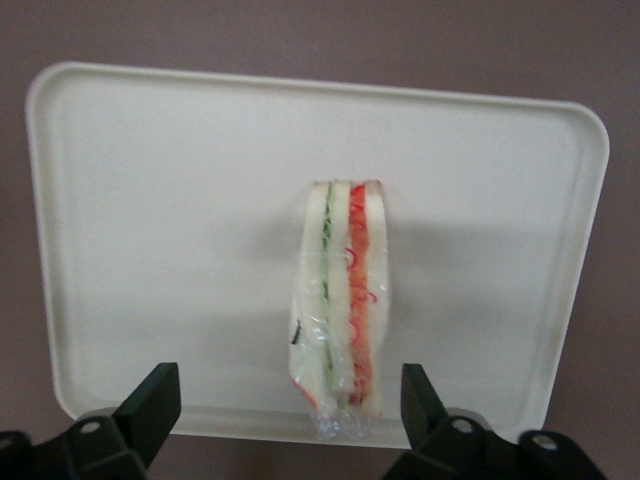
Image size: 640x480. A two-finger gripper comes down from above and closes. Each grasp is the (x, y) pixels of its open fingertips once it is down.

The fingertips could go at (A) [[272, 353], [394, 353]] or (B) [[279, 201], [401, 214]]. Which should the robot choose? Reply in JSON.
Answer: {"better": "A", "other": "off_balance"}

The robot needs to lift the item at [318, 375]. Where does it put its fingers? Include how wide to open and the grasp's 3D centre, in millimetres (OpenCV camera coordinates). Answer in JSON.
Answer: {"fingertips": [[275, 319], [397, 323]], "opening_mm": 81, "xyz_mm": [9, 50, 257]}

